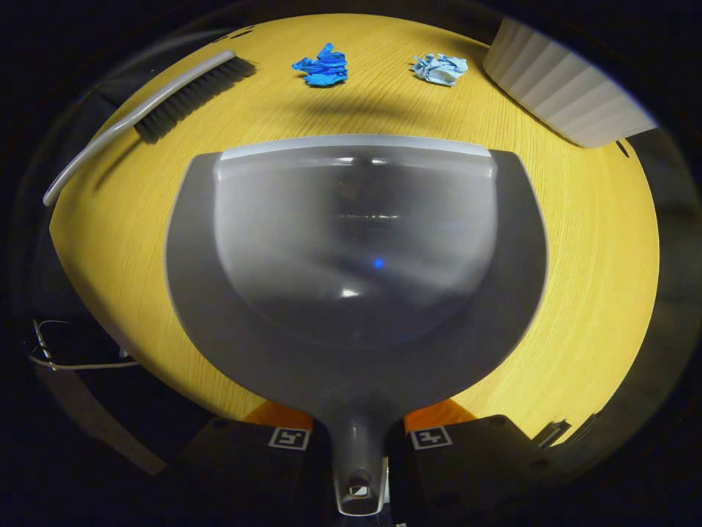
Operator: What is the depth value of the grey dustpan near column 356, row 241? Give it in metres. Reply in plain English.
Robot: It's roughly 0.151 m from the lens.
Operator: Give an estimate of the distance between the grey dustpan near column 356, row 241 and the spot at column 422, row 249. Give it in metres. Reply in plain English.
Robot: 0.044 m
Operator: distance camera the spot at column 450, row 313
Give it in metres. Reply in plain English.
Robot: Approximately 0.143 m.
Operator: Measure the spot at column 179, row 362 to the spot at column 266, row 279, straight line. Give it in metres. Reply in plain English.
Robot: 0.146 m or so.
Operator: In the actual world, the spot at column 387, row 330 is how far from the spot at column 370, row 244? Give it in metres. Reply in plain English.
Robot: Best guess: 0.064 m.
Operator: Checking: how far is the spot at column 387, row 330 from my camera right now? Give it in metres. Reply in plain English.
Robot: It's about 0.144 m away.
